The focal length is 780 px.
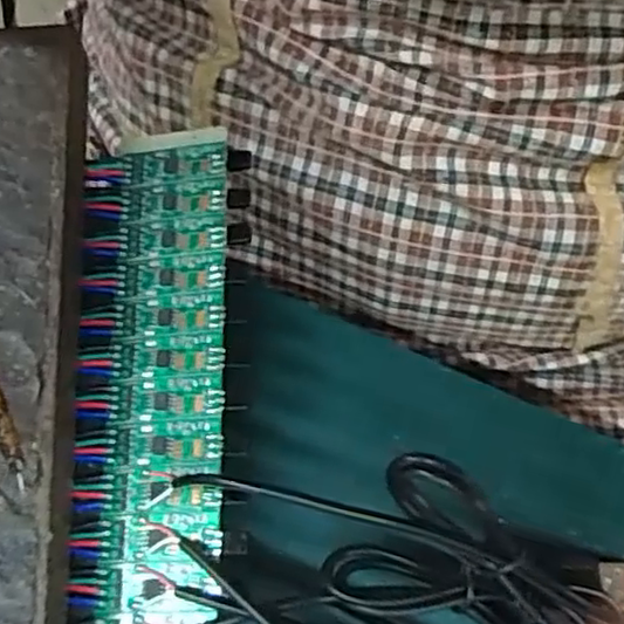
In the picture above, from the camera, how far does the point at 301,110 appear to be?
256 mm

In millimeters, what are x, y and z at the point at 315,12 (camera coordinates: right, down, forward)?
(1, -92, 242)

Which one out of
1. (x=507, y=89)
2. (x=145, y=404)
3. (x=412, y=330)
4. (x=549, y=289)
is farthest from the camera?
(x=412, y=330)

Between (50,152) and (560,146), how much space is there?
0.149 metres

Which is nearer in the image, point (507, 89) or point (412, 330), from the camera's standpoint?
point (507, 89)

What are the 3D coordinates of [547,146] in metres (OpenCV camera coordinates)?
(0.071, -0.050, 0.239)

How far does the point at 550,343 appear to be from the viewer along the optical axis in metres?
0.306

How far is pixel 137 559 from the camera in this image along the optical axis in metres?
0.195

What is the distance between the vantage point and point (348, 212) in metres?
0.272

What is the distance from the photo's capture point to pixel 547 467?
0.223 m

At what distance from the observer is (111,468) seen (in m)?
0.206

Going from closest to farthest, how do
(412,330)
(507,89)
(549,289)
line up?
(507,89) → (549,289) → (412,330)

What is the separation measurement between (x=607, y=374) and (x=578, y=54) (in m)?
0.132

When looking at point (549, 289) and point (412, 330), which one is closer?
point (549, 289)

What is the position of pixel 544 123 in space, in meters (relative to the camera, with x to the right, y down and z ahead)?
(0.071, -0.058, 0.242)

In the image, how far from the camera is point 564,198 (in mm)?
255

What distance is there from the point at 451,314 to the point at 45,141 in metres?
0.156

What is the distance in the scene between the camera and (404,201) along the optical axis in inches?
10.43

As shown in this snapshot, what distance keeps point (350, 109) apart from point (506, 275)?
0.261 ft

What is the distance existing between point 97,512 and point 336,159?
140 millimetres

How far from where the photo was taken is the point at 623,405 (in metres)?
0.294
